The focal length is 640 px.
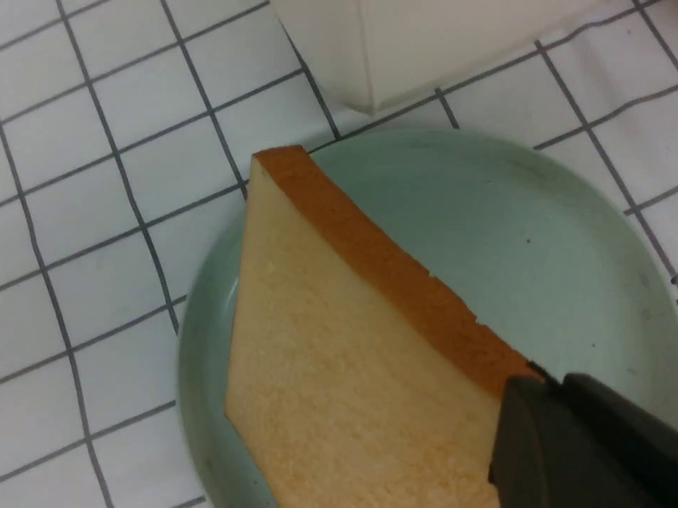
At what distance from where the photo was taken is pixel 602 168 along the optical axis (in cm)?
27.4

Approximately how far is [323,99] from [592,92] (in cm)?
11.6

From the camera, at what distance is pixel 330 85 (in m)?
0.250

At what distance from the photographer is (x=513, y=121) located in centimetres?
28.3

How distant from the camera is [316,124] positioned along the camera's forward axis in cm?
28.8

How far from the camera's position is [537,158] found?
26.4 centimetres

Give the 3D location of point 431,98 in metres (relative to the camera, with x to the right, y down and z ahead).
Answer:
(0.041, -0.069, 0.287)

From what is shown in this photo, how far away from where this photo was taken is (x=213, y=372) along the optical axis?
9.94 inches

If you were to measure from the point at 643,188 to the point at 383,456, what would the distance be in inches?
7.26

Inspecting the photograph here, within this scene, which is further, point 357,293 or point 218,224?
point 218,224

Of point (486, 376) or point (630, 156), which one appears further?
point (630, 156)

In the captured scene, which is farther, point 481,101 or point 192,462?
point 481,101

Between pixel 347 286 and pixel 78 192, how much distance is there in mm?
198

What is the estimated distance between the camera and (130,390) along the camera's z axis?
0.264m

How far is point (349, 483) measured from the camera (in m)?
0.161

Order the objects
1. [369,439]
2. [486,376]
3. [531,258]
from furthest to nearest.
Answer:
[531,258], [369,439], [486,376]

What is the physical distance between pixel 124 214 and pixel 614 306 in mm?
210

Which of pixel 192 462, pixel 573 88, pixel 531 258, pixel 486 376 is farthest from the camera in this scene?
pixel 573 88

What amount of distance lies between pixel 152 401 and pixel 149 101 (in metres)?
0.140

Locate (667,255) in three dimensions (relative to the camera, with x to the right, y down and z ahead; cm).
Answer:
(13.0, 0.1, 26.2)

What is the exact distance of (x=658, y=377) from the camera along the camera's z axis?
0.813 feet

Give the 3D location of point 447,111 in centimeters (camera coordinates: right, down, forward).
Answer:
(4.8, -6.3, 28.6)

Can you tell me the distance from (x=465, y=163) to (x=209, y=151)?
0.114 metres
